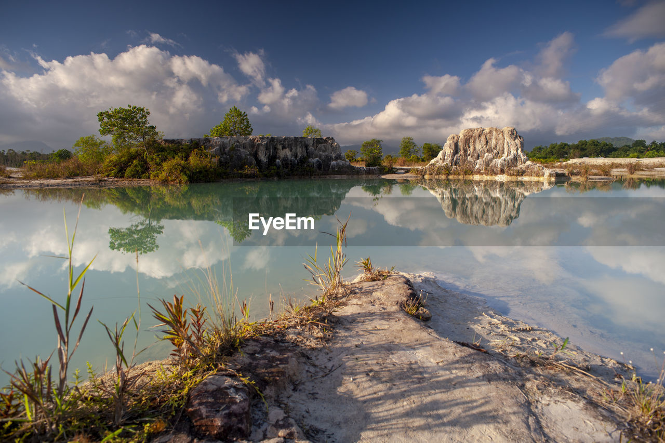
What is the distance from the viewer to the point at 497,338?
10.4ft

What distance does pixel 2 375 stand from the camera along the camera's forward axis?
9.06ft

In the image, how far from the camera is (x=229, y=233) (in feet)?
26.8

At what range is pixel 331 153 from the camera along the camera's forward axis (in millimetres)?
37781

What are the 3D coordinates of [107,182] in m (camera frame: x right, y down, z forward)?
(-18.59, -3.22, 24.31)

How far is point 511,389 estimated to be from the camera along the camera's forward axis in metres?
2.19

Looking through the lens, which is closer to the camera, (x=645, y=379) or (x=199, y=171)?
(x=645, y=379)

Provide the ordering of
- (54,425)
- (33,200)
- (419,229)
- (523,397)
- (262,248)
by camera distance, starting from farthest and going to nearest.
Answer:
1. (33,200)
2. (419,229)
3. (262,248)
4. (523,397)
5. (54,425)

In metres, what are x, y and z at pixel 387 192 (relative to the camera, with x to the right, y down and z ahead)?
(3.77, -1.97, 20.27)

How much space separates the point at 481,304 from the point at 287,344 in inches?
117

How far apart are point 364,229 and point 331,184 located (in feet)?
62.1

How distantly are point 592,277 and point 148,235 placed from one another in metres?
9.88

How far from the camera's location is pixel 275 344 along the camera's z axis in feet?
8.53

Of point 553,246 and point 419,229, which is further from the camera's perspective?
point 419,229

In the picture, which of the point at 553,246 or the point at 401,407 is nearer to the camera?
the point at 401,407

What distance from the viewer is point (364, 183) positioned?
29.3 meters

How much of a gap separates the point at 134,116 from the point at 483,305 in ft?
111

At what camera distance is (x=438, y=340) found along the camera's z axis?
279cm

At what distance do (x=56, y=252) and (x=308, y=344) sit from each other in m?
6.68

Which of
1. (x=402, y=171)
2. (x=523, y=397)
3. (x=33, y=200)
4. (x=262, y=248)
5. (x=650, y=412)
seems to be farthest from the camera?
(x=402, y=171)

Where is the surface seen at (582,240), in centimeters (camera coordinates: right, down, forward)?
(660, 51, 778)

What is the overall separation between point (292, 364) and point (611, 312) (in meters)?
4.46

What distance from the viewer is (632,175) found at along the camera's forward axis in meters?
30.2
